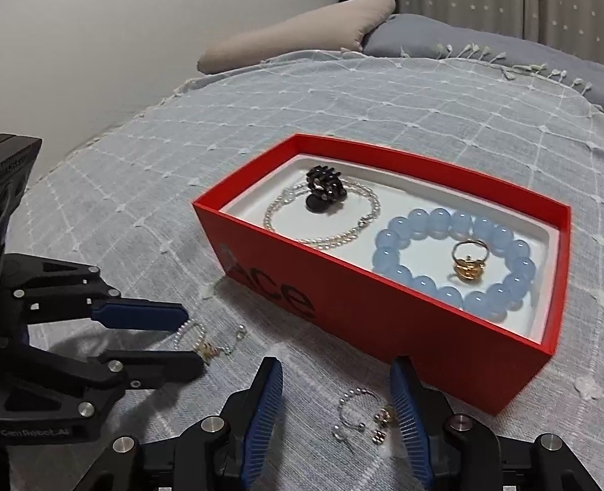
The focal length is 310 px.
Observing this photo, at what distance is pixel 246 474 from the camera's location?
0.203 ft

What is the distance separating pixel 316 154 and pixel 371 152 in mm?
42

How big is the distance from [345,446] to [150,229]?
0.240 metres

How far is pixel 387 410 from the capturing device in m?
0.116

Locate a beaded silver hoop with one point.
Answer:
[354, 408]

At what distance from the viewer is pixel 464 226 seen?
0.445 ft

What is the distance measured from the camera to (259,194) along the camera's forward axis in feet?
0.628

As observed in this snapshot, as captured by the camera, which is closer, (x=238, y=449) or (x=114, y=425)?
(x=238, y=449)

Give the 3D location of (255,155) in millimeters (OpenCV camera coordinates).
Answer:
(-51, -96, 322)

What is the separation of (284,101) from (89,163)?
0.423m

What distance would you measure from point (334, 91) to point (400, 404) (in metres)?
0.500

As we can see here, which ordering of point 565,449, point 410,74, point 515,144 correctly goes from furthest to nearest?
1. point 410,74
2. point 515,144
3. point 565,449

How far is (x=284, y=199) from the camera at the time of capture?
0.188 meters

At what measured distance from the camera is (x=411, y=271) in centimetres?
12.6

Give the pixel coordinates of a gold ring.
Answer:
(470, 260)

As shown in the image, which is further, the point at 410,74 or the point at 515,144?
the point at 410,74

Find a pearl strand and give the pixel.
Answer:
[332, 241]

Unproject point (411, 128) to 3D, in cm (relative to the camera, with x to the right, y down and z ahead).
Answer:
(11.8, -13.4, 31.9)

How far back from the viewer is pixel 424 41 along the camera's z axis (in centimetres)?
64.0

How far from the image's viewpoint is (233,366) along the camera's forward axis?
14.8 cm
